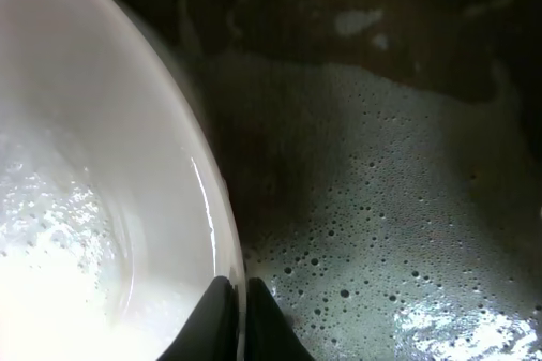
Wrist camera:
Looking at this photo's reflection in a mirror, which side of the picture is the plate near (x=59, y=190) on, right or left? -> Right
With pixel x increasing to the right, is the image centre's x minus the plate near (x=59, y=190)'s x-coordinate negative or positive? -> Positive
If this photo were mirrored left to right, would the part of the foamy tray near (x=379, y=190) end up on the left half? -> Yes
